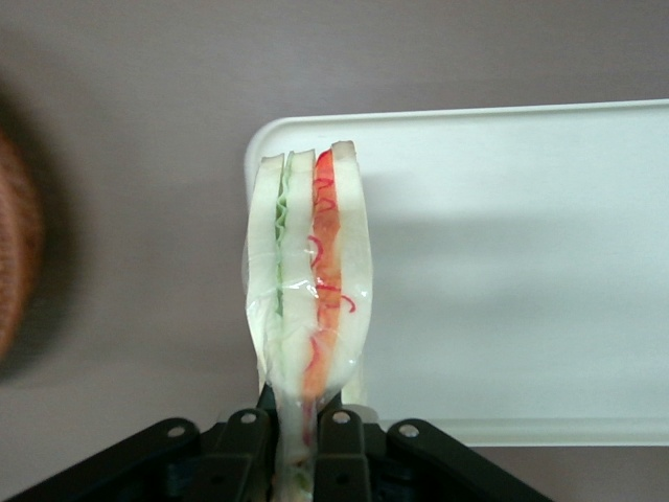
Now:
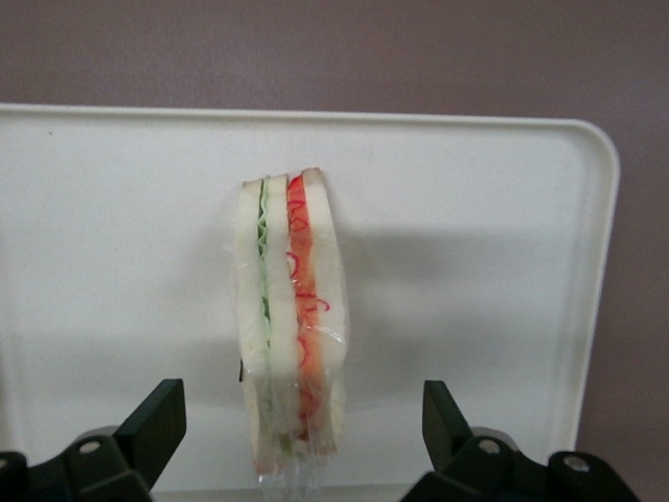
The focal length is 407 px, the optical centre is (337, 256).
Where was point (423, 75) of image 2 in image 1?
[626, 66]
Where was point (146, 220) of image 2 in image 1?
[386, 201]
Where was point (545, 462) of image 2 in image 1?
on the gripper
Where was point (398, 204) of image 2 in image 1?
[596, 178]
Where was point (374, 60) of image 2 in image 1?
[582, 57]
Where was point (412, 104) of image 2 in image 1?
[614, 91]
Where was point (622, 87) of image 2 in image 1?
out of view
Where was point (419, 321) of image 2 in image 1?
[608, 278]
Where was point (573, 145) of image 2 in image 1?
out of view
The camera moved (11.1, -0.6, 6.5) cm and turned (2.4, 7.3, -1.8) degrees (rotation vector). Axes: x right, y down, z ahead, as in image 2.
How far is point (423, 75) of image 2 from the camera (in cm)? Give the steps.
Same point in image 1: (626, 66)
Lens distortion: small
Corrected for the turn = (626, 66) rotated by (-2.4, -7.3, 1.8) degrees = (555, 107)
Parallax in x = 555 − 423 = 132 px
Pixels from centre = 555 − 337 = 218 px
Depth = (focal length × move right − pixels from centre × move ahead) / parallax = (407 × 11.1 − 218 × 6.5) / 132 = (4517.7 − 1417) / 132 = 3100.7 / 132 = 23.5 cm
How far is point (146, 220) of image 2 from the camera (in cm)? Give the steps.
Same point in image 1: (386, 201)
Lens distortion: small
Corrected for the turn = (386, 201) rotated by (-2.4, -7.3, 1.8) degrees = (335, 219)
Parallax in x = 335 − 146 = 189 px
Pixels from centre = 335 − 337 = -2 px
Depth = (focal length × move right − pixels from centre × move ahead) / parallax = (407 × 11.1 − (-2) × 6.5) / 189 = (4517.7 − (-13)) / 189 = 4530.7 / 189 = 24.0 cm
